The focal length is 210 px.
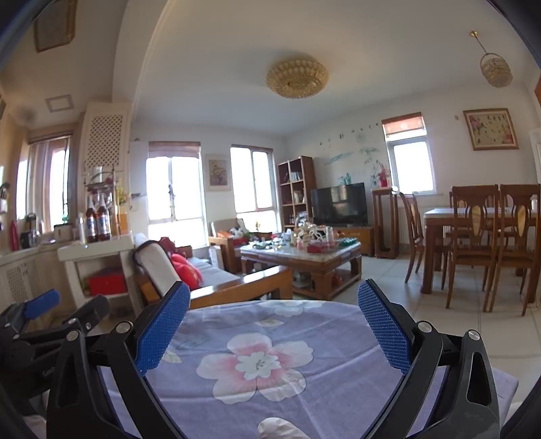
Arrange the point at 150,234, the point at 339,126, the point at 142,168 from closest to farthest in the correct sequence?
the point at 142,168 → the point at 150,234 → the point at 339,126

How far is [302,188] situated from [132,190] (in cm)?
334.8

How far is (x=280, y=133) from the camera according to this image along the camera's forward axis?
15.391 ft

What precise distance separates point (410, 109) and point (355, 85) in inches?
45.06

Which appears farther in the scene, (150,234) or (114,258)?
(150,234)

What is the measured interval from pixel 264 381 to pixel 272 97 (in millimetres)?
3579

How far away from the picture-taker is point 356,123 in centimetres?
351.2

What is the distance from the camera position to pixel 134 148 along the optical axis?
2.56 metres

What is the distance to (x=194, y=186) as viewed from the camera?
360.7cm

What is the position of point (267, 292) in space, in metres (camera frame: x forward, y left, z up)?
(1.184, 0.024, -0.380)

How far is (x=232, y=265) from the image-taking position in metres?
3.10

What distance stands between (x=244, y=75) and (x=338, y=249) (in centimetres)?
246.1

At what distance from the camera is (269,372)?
23.6 centimetres

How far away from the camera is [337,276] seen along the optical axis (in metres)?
2.08

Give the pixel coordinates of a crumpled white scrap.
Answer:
(279,428)

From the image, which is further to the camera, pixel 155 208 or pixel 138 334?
pixel 155 208

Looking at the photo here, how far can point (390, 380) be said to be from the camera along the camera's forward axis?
0.17 metres

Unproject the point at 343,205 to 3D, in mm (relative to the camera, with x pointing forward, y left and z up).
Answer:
(3714, -1329, 408)
